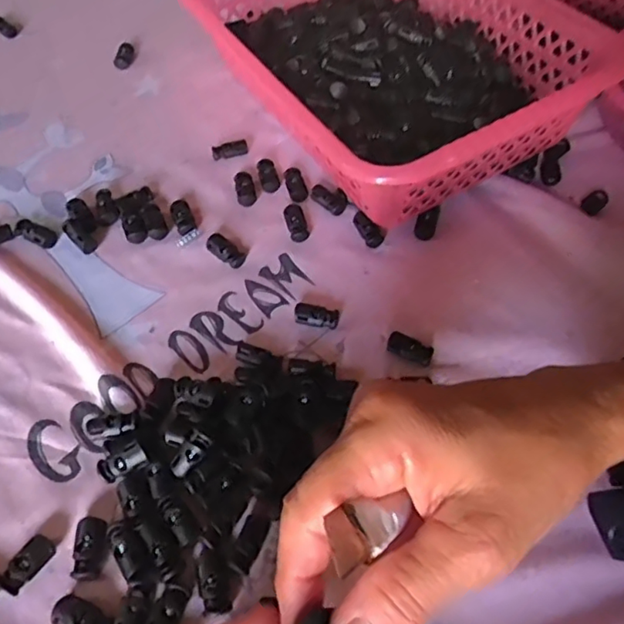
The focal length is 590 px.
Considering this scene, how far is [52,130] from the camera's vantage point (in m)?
0.468

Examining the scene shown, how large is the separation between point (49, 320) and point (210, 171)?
0.530 ft

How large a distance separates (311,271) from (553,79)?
226mm

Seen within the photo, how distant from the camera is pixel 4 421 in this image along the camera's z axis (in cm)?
32.6

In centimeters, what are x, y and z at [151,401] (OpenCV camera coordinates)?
(-8.8, 4.9, 32.7)

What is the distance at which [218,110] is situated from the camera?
0.484 m

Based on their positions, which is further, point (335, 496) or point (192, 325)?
point (192, 325)

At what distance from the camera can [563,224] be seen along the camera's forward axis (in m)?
0.411

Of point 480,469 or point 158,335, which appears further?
point 158,335

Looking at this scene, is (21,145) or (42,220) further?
(21,145)

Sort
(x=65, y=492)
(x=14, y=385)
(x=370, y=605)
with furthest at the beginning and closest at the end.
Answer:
(x=14, y=385) → (x=65, y=492) → (x=370, y=605)

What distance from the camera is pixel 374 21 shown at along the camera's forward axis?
446mm

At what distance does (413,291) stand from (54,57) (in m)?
0.386

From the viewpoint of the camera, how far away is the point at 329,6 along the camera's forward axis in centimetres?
47.0

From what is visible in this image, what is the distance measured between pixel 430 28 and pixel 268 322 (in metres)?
0.262

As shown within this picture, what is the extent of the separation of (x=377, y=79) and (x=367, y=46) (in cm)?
3.4

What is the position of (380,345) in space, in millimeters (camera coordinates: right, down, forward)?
(42, 20, 362)

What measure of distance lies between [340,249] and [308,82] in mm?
119

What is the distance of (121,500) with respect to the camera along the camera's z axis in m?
0.298

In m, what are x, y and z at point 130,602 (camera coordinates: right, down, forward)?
(-0.082, 0.132, 0.269)

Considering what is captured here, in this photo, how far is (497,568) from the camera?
7.50 inches

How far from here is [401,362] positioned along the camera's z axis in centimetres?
35.1

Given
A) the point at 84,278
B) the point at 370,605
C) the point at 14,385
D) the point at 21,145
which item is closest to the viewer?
the point at 370,605
